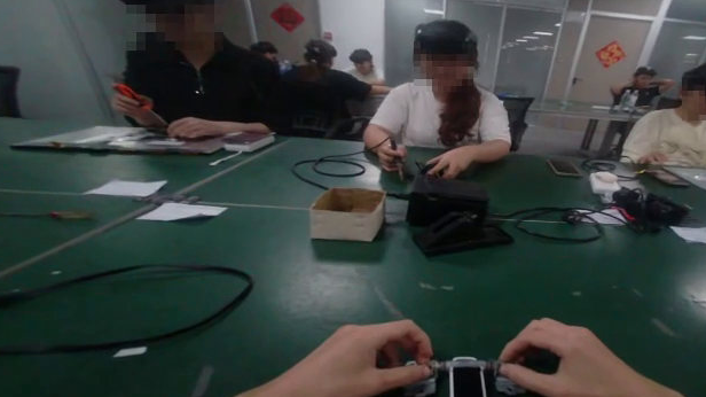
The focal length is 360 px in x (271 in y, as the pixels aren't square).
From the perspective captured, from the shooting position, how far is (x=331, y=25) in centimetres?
386.4

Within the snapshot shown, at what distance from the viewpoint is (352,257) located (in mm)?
556

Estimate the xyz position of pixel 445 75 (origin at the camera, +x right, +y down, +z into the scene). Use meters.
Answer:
(0.259, -0.471, 1.034)

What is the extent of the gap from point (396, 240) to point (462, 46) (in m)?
0.790

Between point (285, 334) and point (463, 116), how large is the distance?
914 mm

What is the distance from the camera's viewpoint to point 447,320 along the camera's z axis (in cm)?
39.9

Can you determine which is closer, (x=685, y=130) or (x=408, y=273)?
(x=408, y=273)

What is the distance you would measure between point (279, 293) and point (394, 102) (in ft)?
2.884

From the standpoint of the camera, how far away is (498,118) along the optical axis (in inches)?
41.00

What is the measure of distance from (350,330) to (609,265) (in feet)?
1.331

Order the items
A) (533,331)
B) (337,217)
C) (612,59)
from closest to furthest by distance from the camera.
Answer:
(533,331) < (337,217) < (612,59)

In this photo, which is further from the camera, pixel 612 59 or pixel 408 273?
pixel 612 59

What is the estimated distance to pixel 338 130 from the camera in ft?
7.886

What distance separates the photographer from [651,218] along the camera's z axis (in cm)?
57.3

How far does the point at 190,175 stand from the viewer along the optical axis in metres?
0.888

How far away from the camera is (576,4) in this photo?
3.654 meters

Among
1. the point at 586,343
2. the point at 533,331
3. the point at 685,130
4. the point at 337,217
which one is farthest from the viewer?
the point at 685,130

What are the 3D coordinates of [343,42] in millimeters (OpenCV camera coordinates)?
(-58, -2059, 3919)

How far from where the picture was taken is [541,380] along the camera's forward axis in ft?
0.862

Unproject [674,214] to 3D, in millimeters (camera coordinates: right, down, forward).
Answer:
(619, 39, 565)

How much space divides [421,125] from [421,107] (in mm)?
73

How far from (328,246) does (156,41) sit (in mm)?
1121
